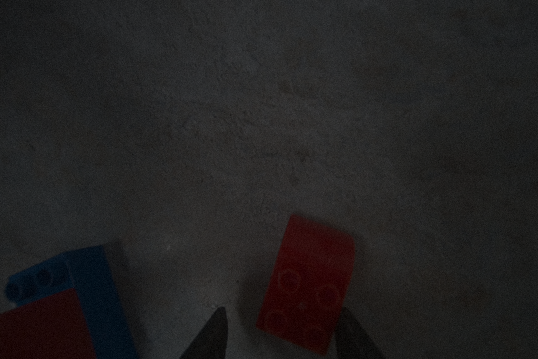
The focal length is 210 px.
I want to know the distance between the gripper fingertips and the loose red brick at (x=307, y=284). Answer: About 2.1 cm from the loose red brick at (x=307, y=284).
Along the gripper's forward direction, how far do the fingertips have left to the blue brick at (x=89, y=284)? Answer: Roughly 1.0 cm.
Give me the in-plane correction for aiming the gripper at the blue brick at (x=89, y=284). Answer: That's 9.4 cm left and 0.7 cm up.
